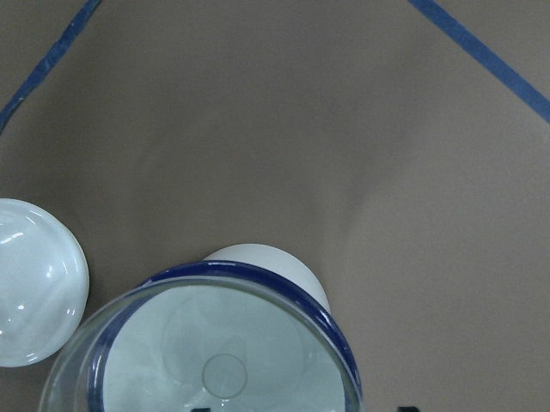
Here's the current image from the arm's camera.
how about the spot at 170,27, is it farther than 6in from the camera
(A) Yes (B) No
A
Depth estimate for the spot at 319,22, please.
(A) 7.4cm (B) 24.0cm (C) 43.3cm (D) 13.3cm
B
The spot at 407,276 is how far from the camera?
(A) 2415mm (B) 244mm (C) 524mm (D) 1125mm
B
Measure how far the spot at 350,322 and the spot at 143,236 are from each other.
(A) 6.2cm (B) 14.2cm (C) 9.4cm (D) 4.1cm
B
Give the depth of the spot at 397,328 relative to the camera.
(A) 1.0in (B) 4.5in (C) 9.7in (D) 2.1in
C
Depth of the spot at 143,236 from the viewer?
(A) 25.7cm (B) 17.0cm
A
